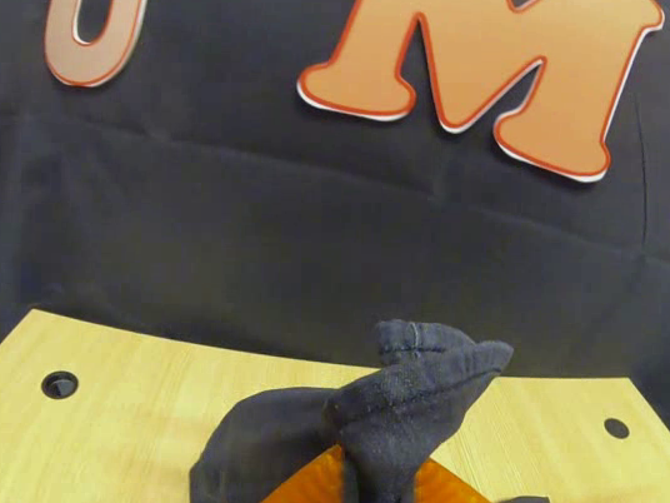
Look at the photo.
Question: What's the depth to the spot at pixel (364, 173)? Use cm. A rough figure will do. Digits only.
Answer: 45

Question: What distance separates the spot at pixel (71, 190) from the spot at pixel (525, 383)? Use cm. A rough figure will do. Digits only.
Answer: 82

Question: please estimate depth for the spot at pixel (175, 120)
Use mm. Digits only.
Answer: 433

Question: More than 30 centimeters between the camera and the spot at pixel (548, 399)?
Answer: Yes

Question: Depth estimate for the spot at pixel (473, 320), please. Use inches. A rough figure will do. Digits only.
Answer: 22

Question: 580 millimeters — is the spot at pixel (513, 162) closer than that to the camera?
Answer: Yes

